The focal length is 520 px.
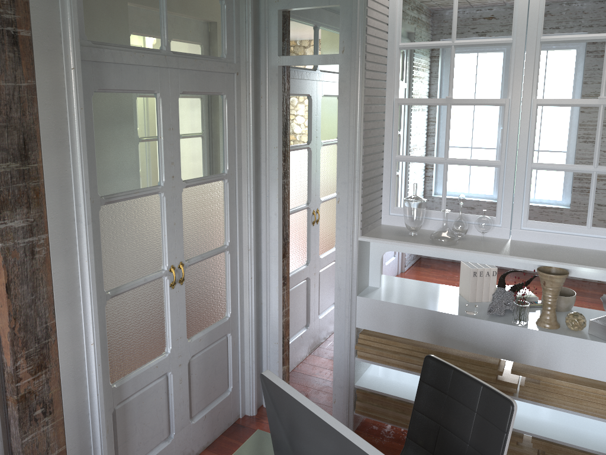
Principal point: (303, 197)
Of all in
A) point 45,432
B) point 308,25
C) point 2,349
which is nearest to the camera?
point 2,349

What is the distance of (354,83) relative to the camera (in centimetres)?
275

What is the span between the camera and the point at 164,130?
2441 mm

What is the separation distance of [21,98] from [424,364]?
1807 millimetres

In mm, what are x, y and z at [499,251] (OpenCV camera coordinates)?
(980, 265, 2610)

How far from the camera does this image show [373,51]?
2807 mm

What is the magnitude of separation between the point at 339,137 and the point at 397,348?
120cm

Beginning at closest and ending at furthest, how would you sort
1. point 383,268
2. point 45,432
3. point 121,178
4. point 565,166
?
1. point 45,432
2. point 121,178
3. point 565,166
4. point 383,268

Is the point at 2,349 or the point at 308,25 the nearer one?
the point at 2,349

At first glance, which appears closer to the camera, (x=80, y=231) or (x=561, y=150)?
(x=80, y=231)

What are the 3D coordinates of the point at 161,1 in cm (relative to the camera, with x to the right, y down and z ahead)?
(-64, -89, 237)

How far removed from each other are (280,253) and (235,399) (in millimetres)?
934

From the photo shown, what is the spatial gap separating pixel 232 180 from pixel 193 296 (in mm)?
671

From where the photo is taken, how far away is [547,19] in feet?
8.59

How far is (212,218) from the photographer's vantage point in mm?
2856

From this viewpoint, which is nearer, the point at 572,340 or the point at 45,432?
the point at 45,432

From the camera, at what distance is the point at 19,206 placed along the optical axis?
179 centimetres

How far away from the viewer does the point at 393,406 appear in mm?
2978

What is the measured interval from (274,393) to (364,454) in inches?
13.2

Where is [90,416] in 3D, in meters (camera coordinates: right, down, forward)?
(-0.87, 0.89, 2.14)

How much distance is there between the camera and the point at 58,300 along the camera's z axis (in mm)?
1963

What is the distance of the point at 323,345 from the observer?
4244 mm

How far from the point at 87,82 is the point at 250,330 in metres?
1.77
